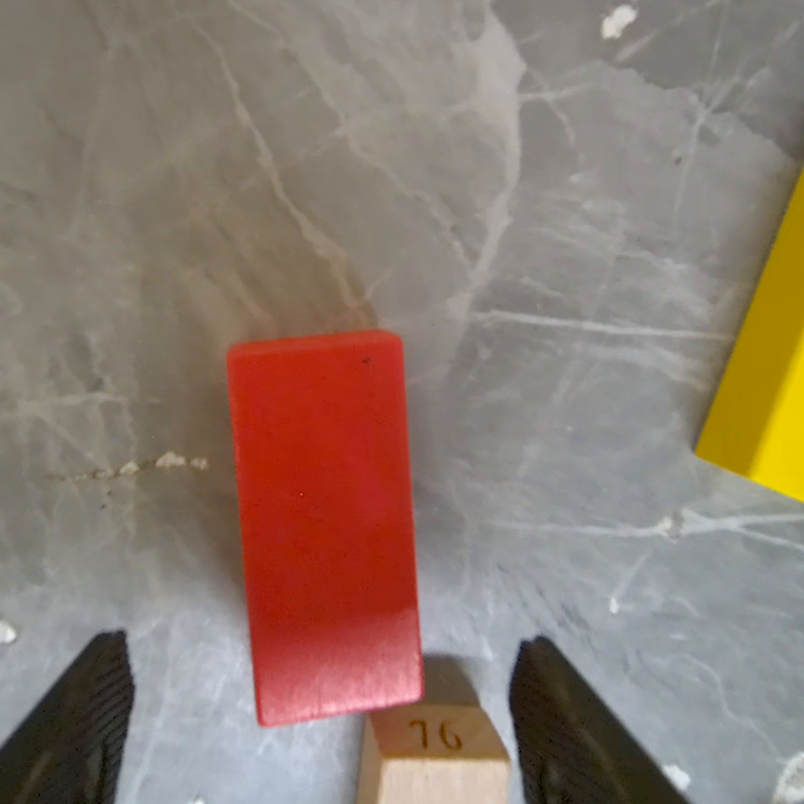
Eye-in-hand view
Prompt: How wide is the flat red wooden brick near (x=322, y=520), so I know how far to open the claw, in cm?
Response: Roughly 2.9 centimetres

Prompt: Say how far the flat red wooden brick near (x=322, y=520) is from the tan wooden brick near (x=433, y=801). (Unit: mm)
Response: Roughly 54 millimetres

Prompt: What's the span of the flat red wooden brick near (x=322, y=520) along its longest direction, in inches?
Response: Roughly 2.4 inches

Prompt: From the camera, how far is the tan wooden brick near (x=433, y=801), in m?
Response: Roughly 0.111 metres

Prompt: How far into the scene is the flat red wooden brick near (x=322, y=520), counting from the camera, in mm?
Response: Roughly 104 millimetres

